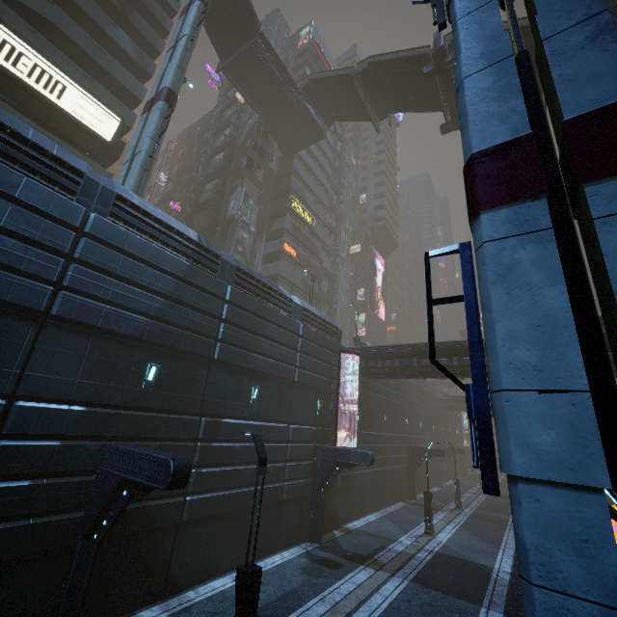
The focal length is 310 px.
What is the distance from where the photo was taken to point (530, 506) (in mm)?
3172

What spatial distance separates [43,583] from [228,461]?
20.5 feet

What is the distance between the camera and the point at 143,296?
1112 centimetres

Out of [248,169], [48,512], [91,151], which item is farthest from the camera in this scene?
[248,169]

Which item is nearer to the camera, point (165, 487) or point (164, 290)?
point (165, 487)

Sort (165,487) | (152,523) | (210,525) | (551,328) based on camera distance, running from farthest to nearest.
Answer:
(210,525) → (152,523) → (165,487) → (551,328)

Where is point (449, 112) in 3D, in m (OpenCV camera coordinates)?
(11.74, -16.31, 25.64)

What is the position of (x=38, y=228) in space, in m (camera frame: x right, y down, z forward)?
(-7.74, -2.28, 8.83)

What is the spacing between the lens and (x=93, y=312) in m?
9.72

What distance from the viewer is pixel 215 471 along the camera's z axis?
1269 cm

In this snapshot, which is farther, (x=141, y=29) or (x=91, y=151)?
(x=141, y=29)

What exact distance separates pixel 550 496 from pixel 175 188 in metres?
47.4

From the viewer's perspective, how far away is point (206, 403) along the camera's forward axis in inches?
512

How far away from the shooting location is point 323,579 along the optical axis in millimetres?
12992

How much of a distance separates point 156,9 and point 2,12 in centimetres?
1359

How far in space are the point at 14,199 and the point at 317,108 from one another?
111 ft

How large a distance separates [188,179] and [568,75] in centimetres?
4324

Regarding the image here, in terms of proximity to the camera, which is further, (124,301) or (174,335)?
(174,335)

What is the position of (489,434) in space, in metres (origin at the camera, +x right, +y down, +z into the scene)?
(2.22, 1.54, 3.78)

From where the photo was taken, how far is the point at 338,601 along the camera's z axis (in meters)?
11.6

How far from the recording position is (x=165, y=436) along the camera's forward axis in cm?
1114

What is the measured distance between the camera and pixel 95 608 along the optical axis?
899 centimetres

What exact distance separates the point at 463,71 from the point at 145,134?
15484 millimetres
